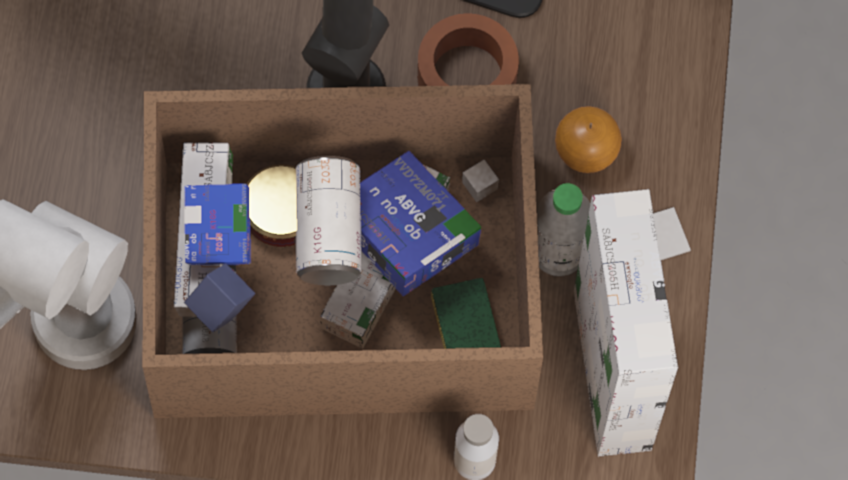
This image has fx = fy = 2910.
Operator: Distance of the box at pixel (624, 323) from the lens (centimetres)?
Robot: 282
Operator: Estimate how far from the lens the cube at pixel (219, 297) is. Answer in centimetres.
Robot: 296
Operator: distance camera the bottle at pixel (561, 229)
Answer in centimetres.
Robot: 302
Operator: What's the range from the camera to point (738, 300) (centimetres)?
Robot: 394
